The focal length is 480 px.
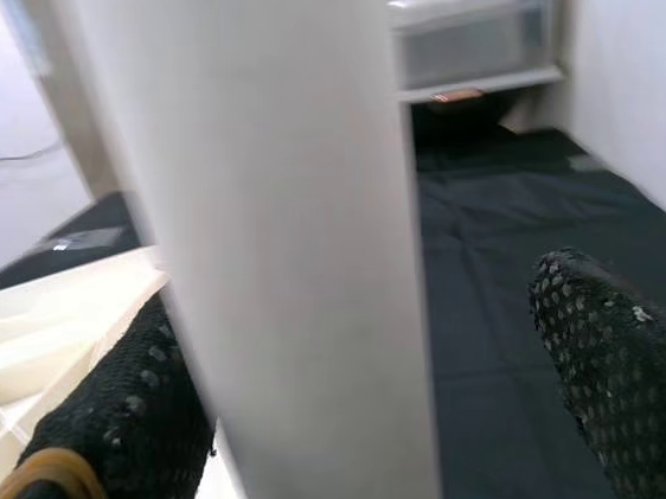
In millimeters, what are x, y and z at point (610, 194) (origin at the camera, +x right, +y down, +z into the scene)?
(325, -64, 549)

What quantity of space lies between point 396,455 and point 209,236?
4.2cm

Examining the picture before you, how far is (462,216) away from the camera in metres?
0.562

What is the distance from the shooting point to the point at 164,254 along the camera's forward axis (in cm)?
5.9

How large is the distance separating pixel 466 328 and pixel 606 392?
312 millimetres

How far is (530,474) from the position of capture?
0.251 m

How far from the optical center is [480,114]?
0.812m

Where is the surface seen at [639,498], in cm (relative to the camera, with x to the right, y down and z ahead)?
(4.2, 3.4, 6.5)

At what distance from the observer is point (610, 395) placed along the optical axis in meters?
0.070

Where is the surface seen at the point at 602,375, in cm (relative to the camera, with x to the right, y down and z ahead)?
(4.1, 1.9, 7.2)

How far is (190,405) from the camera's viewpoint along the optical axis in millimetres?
69

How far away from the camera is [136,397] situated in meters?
0.062

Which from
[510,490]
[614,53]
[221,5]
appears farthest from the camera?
[614,53]

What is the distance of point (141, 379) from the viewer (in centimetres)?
6.4

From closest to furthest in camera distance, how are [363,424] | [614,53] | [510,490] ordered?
[363,424] < [510,490] < [614,53]

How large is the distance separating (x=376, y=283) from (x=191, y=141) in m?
0.028

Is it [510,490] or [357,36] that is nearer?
[357,36]

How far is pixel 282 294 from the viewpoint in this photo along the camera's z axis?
5.8cm

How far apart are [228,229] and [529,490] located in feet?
0.827

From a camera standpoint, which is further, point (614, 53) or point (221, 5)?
point (614, 53)

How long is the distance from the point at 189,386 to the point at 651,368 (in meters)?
0.065

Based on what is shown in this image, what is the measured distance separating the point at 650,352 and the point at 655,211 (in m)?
0.519
